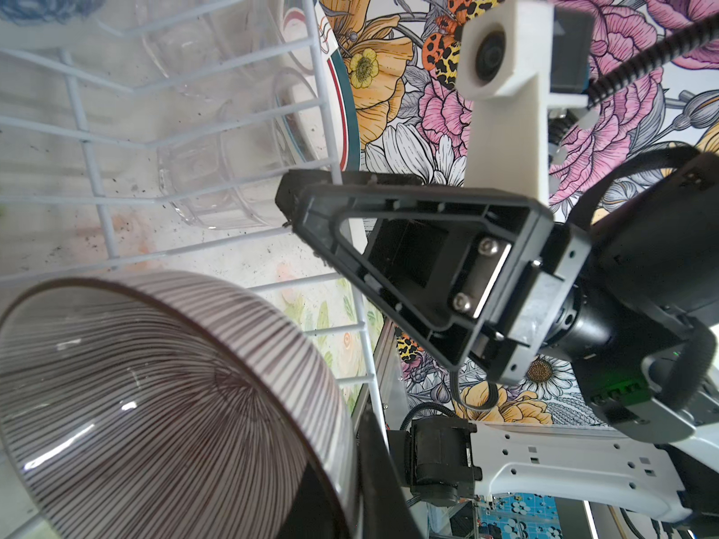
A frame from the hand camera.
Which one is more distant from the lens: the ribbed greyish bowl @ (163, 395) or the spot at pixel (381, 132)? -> the spot at pixel (381, 132)
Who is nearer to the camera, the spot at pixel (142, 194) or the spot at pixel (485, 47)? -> the spot at pixel (485, 47)
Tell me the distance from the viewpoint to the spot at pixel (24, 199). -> 12 cm
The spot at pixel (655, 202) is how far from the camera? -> 15 cm
